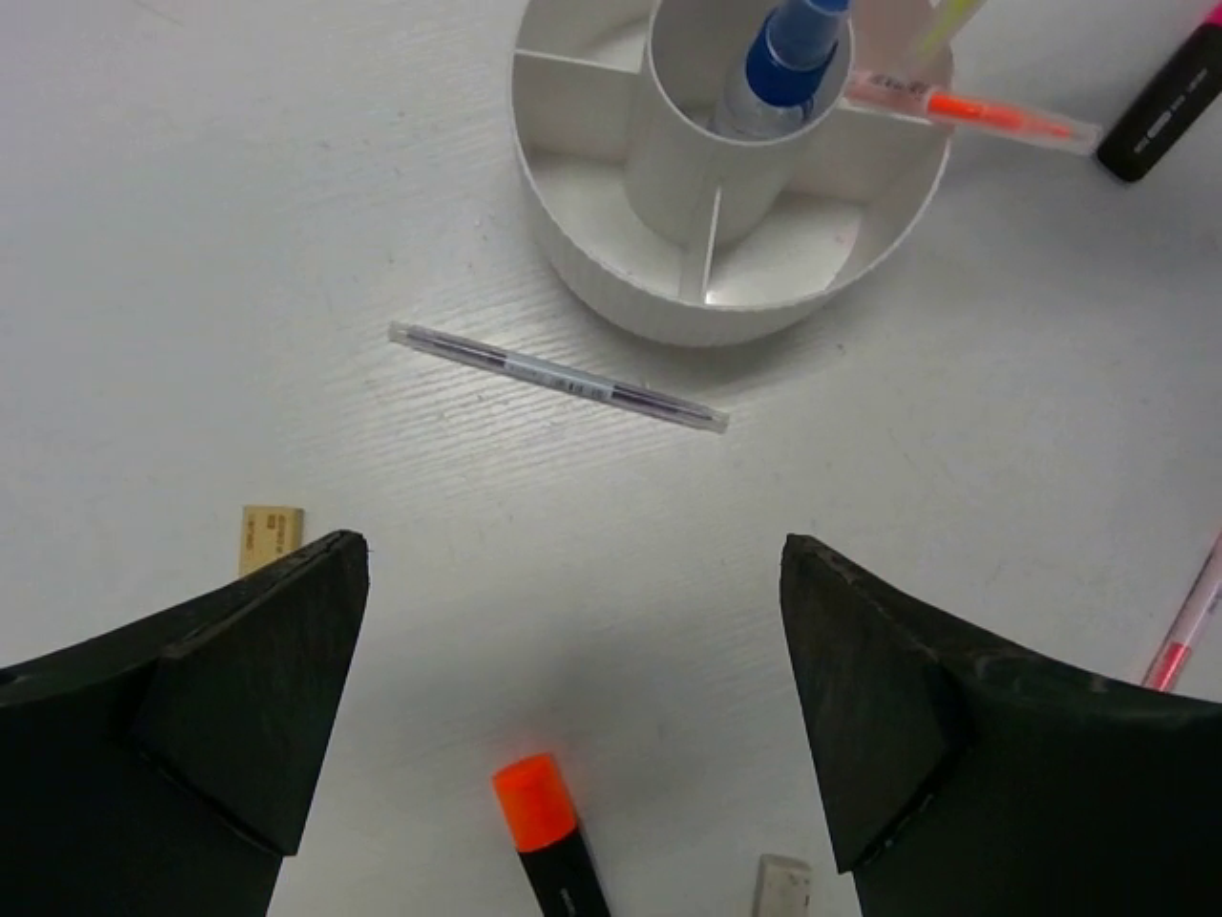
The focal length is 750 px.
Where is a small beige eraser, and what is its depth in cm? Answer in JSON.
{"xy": [272, 535], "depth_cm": 31.6}
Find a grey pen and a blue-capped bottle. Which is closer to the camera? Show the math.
Grey pen: at (558, 377), depth: about 32.7 cm
Blue-capped bottle: at (793, 48), depth: about 19.8 cm
Comparison: 19.8 < 32.7
Answer: blue-capped bottle
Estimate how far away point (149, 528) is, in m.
0.33
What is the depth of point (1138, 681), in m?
0.34
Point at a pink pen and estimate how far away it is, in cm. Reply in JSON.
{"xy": [974, 115], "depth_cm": 23.4}
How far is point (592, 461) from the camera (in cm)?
33.3
